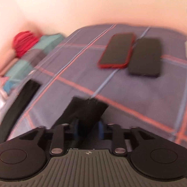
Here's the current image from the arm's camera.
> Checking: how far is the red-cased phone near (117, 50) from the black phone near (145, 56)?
8.2 cm.
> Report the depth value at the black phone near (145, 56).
21.6 cm.
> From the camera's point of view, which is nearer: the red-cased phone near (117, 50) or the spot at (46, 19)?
The red-cased phone near (117, 50).
